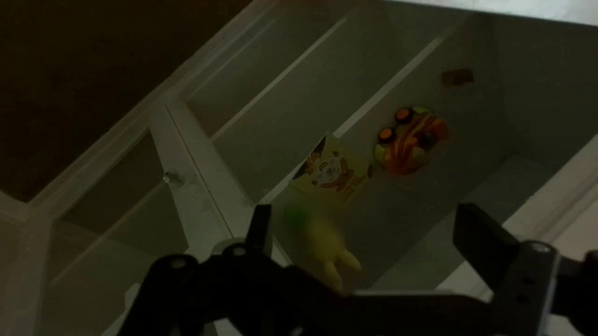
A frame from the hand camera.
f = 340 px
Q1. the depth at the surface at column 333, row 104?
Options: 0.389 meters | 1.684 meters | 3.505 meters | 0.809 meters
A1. 0.809 meters

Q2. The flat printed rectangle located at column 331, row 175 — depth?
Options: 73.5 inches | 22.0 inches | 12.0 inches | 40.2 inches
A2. 22.0 inches

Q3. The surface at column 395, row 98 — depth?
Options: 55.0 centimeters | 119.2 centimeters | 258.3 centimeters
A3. 55.0 centimeters

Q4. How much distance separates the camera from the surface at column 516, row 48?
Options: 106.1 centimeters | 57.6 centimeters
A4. 57.6 centimeters

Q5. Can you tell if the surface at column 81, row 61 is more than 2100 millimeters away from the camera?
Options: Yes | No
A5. No

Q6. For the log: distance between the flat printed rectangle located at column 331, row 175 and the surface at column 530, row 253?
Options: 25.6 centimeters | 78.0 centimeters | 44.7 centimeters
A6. 44.7 centimeters

